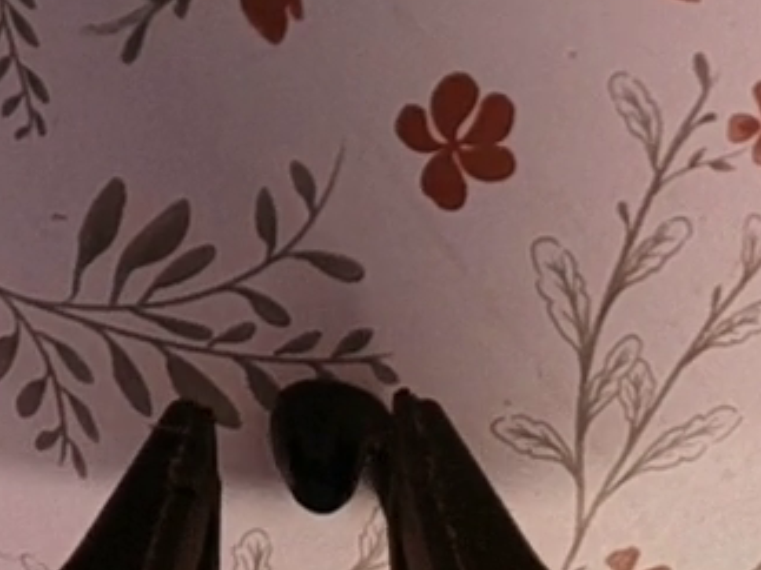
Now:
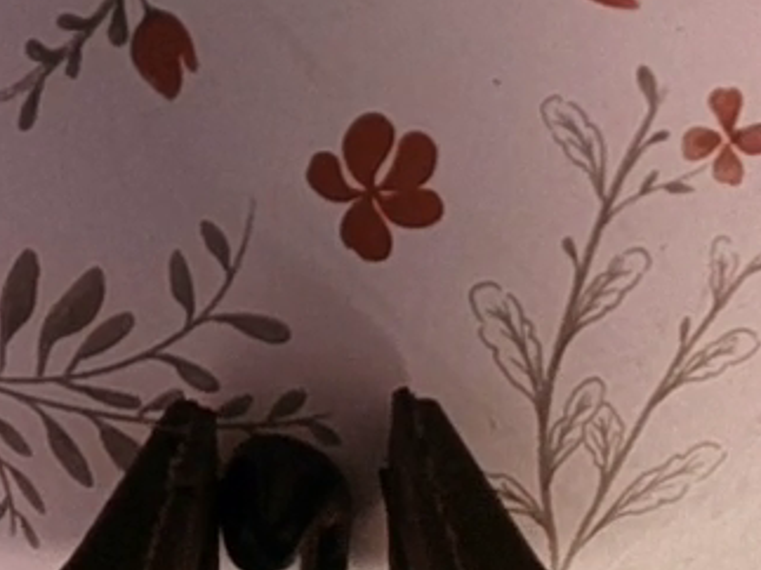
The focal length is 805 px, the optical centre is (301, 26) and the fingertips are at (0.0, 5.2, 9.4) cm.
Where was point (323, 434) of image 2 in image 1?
[383, 373]
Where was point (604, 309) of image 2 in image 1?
[648, 271]
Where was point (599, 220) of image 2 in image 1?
[651, 188]
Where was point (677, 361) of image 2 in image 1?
[707, 326]
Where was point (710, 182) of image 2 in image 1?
[748, 163]
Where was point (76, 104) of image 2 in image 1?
[181, 42]
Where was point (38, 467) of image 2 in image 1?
[98, 395]
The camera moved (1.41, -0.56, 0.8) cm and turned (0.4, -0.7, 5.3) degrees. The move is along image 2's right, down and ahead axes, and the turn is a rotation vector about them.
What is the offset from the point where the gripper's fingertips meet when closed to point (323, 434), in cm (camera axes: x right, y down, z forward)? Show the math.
Same point in image 1: (383, 373)
Lens distortion: large, but it has little effect on this depth
With the camera's turn undone = (383, 373) rotated by (-0.4, 0.7, -5.3) degrees = (425, 371)
Disparity in x = 425 - 323 = 102 px
Pixels from centre = 425 - 301 = 124 px
Depth = (focal length * move right - pixels from centre * move ahead) / disparity = (805 * 1.41 - 124 * 0.8) / 102 = (1135.05 - 99.2) / 102 = 1035.85 / 102 = 10.2 cm
Right of the camera ≈ 0.3 cm
Down from the camera ≈ 5.7 cm
Offset = (right, down, depth) - fingertips = (0.3, 5.7, 10.2) - (0.0, 5.2, 9.4) = (0.3, 0.5, 0.8) cm
Between the fingers? maybe
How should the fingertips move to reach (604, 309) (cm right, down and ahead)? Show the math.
Same point in image 1: (648, 271)
Lens distortion: too large to triangulate
Estimated depth ≈ 9.3 cm
Right of the camera ≈ 3.8 cm
Down from the camera ≈ 3.6 cm
Offset = (right, down, depth) - fingertips = (3.8, 3.6, 9.3) - (0.0, 5.2, 9.4) = (3.8, -1.6, -0.1) cm
Between the fingers? maybe
